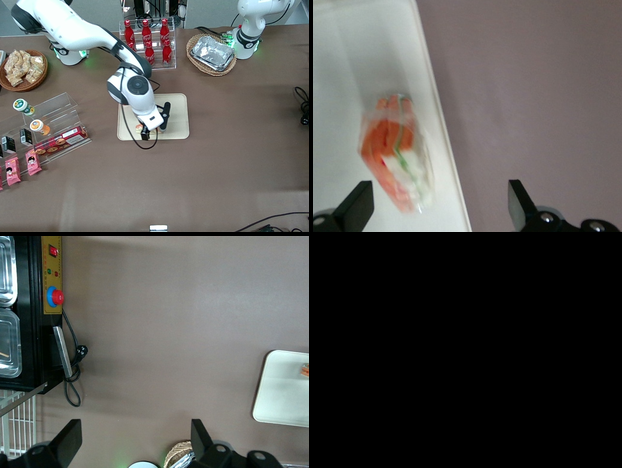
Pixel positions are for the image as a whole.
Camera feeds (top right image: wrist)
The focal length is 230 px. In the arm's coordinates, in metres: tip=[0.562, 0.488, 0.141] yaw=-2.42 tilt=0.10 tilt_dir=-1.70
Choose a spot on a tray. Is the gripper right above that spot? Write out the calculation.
Tray: pixel (317, 67)
Going straight down, the gripper lands at: (441, 137)
Error right in the image ≈ -0.149 m
Error up in the image ≈ 0.093 m
Image right, in the arm's axes = (cos(yaw), sin(yaw)) = (cos(-2.42), sin(-2.42)) = (-0.751, -0.661)
Image up, in the arm's axes = (-sin(yaw), cos(yaw)) = (0.661, -0.751)
Move = error right * image right + error up * image up = -0.149 * (-0.751, -0.661) + 0.093 * (0.661, -0.751) = (0.173, 0.029) m
New position = tip + move = (0.562, 0.488) + (0.173, 0.029) = (0.735, 0.517) m
Length of the move = sqrt(0.173^2 + 0.029^2) = 0.175 m
Lined up (within 0.02 m)? 0.175 >= 0.02, so no
